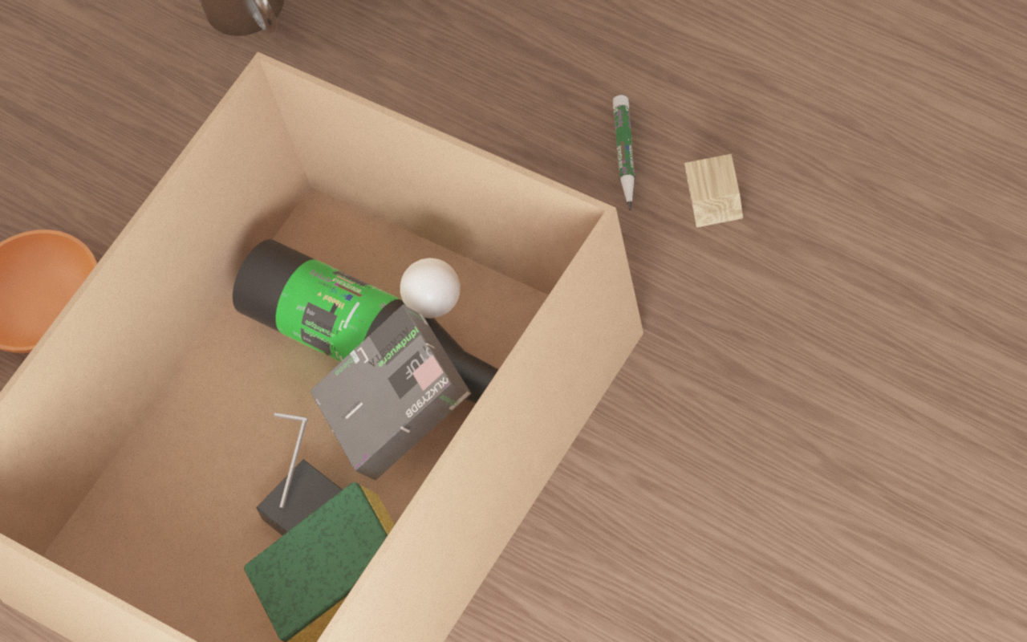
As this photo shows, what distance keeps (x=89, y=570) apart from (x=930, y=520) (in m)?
0.60

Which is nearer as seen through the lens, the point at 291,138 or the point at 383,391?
the point at 383,391

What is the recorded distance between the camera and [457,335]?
1.88 metres

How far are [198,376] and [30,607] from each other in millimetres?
220

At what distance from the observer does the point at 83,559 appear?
1.83 meters

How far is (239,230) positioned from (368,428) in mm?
217

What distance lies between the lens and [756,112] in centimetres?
194.2

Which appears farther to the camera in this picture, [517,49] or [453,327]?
[517,49]

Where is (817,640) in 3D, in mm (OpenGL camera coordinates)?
(205, -215, -1719)

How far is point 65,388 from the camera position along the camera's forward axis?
5.826 ft

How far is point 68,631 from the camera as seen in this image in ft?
5.85

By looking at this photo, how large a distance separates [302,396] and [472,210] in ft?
0.62

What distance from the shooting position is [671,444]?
181.0 cm

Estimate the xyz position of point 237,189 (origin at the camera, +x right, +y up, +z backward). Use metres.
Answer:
(-0.203, 0.096, -1.871)

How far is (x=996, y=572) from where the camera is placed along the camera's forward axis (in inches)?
67.87

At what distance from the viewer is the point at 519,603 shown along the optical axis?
1767 millimetres

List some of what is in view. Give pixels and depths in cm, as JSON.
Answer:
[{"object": "ball", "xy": [430, 287], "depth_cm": 180.3}, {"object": "bowl", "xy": [38, 283], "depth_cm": 196.0}]

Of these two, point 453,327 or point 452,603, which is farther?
point 453,327
